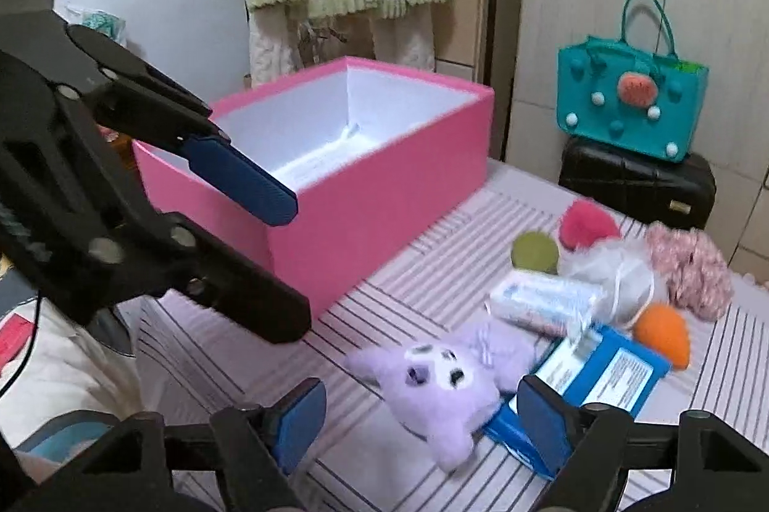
To land on the orange ball at <661, 327>, should the green ball at <534, 249> move up or down on screen? down
Would the robot find the green ball at <534, 249> too wide for its fingers, which open to 1 inch? Answer yes or no. yes
From the camera's view, to reach the orange ball at <661, 327>, which way must the green ball at <534, 249> travel horizontally? right
In the photo, does the orange ball at <661, 327> lie right or left of the pink box at <380, 149>? right
Relative to where the pink box at <380, 149> is in the frame, is the green ball at <534, 249> up or down? down
